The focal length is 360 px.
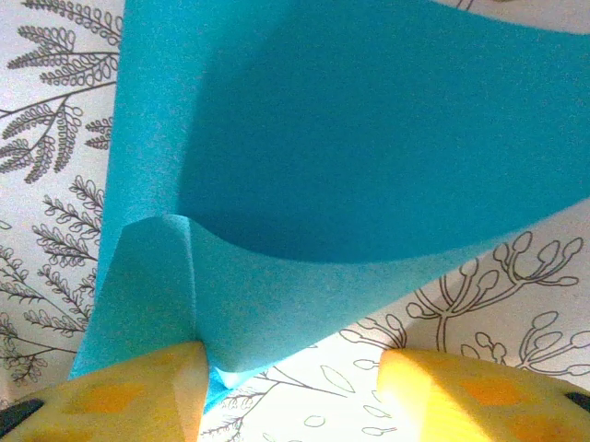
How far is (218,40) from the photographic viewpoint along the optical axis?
2.59 inches

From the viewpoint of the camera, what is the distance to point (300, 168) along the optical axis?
2.80 inches

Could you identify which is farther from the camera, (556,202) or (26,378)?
(26,378)

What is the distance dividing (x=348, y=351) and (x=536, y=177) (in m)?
0.056

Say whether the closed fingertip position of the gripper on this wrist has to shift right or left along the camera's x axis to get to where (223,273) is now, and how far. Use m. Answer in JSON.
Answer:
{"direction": "left", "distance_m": 0.018}

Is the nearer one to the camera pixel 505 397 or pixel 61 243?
pixel 505 397

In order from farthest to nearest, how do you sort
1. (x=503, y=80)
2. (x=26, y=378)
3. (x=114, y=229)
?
(x=26, y=378) → (x=114, y=229) → (x=503, y=80)

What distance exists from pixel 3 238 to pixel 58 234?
18mm

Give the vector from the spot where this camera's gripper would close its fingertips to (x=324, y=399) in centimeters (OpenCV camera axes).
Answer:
(0.6, 1.2, 0.3)

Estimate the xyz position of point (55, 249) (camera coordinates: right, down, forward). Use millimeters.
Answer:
(-63, 7, 93)

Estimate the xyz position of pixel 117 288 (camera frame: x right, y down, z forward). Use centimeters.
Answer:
(-4.4, 1.7, 8.7)

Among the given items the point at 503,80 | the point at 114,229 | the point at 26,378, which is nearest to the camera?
the point at 503,80

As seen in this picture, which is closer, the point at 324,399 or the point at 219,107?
the point at 219,107

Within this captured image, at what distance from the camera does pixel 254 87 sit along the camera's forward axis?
0.068 meters

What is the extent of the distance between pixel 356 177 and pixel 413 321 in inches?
1.49

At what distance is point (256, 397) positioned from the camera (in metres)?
0.100

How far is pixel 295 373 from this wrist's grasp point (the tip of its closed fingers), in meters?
0.005

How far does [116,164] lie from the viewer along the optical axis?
8.0cm

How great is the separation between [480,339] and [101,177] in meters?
0.095

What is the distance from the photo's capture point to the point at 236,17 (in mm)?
64

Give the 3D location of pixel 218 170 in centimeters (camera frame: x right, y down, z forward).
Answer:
(-1.6, -1.0, 7.4)

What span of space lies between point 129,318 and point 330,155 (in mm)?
64

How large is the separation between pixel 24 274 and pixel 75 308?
16 mm

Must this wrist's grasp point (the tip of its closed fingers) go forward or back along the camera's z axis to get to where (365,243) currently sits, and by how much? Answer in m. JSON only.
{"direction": "back", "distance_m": 0.019}

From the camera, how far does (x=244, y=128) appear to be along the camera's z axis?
0.070 metres

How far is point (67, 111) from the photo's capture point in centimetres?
7.9

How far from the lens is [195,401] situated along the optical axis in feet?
0.273
